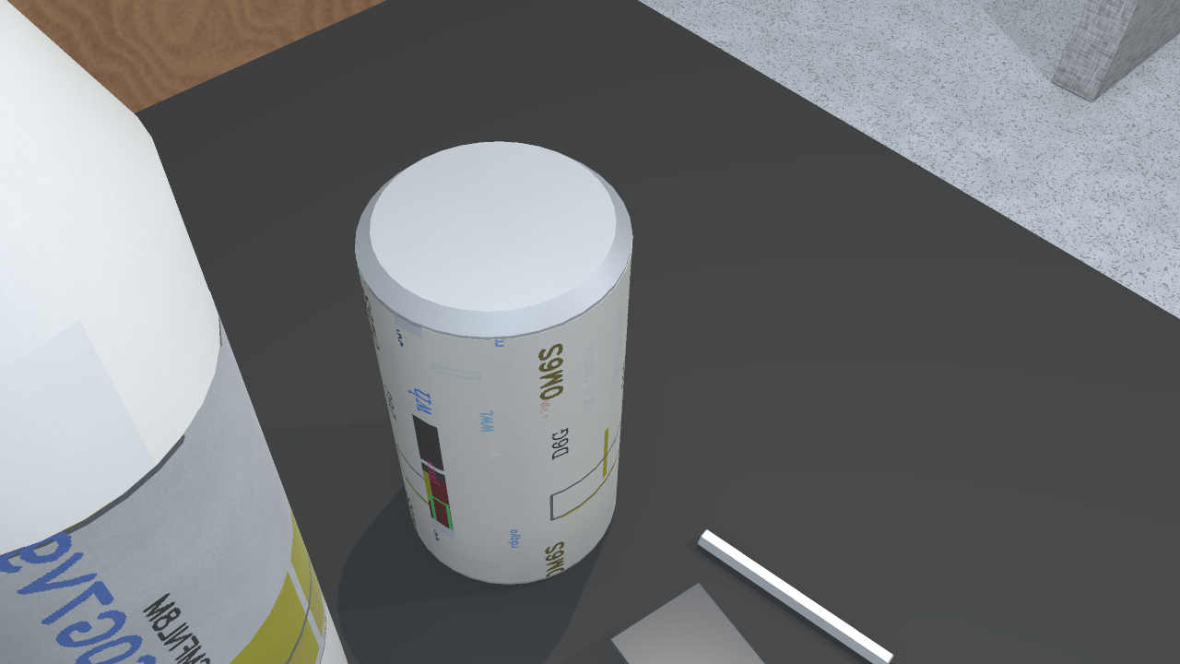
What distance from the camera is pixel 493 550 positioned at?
304 millimetres

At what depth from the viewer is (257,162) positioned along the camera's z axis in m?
0.45

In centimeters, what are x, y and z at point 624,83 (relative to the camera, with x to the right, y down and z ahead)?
(1.6, -11.4, 48.9)

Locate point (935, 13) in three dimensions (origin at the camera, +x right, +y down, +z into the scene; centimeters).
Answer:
(68.6, -63.2, 211.1)

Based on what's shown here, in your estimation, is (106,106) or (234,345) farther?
(234,345)

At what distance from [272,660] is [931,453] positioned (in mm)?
224

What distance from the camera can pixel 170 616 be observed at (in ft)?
0.64

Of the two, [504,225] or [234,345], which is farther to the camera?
[234,345]

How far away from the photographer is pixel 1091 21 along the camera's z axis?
1.84m

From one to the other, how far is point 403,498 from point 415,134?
18.5cm

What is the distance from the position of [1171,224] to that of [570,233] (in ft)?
5.76

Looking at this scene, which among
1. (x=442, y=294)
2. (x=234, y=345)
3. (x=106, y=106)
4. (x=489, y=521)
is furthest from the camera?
(x=234, y=345)

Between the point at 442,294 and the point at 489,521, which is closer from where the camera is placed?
the point at 442,294

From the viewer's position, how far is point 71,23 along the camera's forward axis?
1.620 feet

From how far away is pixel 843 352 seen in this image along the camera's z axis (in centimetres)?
38.5

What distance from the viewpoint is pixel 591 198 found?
257 mm

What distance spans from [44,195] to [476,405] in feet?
0.41

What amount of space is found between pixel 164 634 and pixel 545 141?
0.30 meters

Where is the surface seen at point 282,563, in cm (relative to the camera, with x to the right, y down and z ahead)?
(-6.6, 5.0, 22.9)

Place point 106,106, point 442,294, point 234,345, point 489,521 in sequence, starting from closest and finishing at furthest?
point 106,106, point 442,294, point 489,521, point 234,345

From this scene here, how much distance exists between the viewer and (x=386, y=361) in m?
0.26

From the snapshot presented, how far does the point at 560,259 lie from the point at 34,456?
0.12m

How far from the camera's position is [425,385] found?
252 mm
